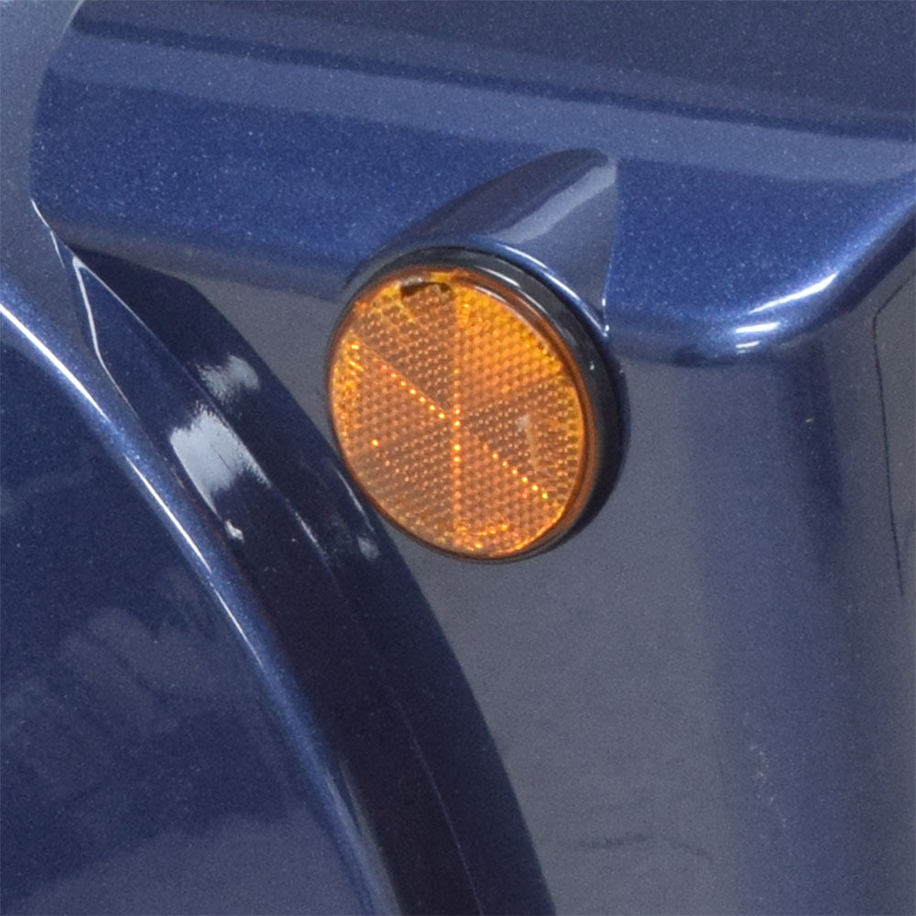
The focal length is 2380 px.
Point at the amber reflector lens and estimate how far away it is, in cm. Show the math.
Pixel: (462, 413)
Edges: (379, 281), (544, 539)
Apparent span = sqrt((544 - 379)^2 + (539 - 281)^2) = 306 px
Physical span ≈ 5.5 cm
Distance from the camera = focal length * physical span / apparent span = 2380 * 5.5 / 306 = 42.8 cm
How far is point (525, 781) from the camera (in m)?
0.47
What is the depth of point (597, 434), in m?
0.41
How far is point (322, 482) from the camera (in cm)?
47.7
